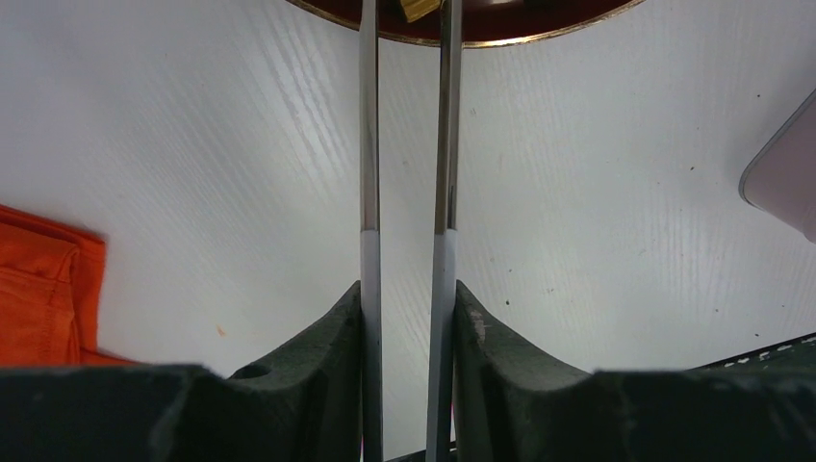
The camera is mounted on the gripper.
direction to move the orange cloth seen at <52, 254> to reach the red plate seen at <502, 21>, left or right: right
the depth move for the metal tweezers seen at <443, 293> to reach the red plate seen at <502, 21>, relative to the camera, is farther
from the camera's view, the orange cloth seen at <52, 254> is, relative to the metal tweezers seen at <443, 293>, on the left.
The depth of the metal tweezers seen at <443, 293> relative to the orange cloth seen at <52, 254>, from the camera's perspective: closer.
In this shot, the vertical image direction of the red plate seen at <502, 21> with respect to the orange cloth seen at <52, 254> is up.
